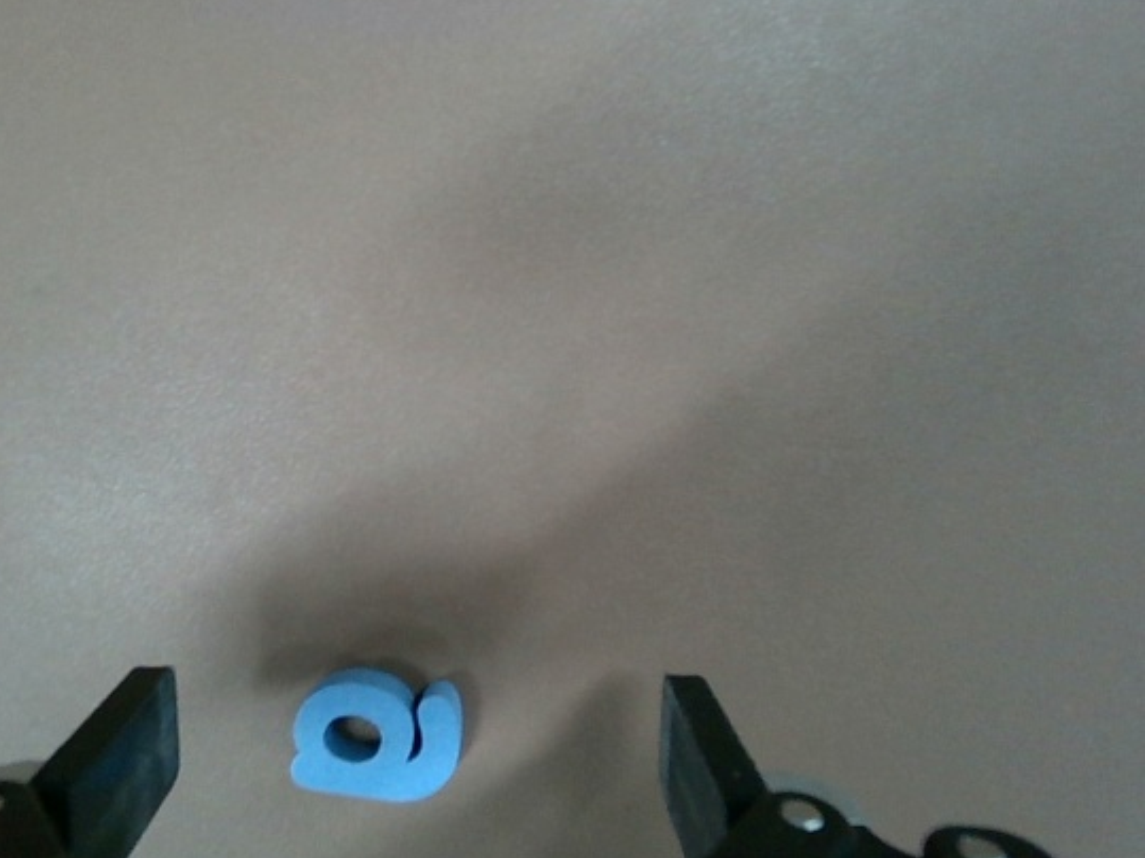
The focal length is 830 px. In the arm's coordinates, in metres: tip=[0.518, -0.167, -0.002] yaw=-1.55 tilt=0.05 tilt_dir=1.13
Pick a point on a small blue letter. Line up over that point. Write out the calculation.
Small blue letter: at (377, 735)
Where the gripper would land: (420, 713)
Offset right in the image ≈ -0.009 m
Offset up in the image ≈ -0.007 m
Image right, in the arm's axes = (cos(yaw), sin(yaw)) = (cos(-1.55), sin(-1.55)) = (0.021, -1.000)
Image up, in the arm's axes = (-sin(yaw), cos(yaw)) = (1.000, 0.021)
Move = offset right · image right + offset up · image up = -0.009 · (0.021, -1.000) + (-0.007) · (1.000, 0.021) = (-0.007, 0.009) m
Target = tip + move = (0.518, -0.167) + (-0.007, 0.009) = (0.511, -0.158) m
Distance to move = √((-0.007)² + 0.009²) = 0.011 m
Lined up before moving (within 0.02 m)? 0.011 < 0.02, so yes
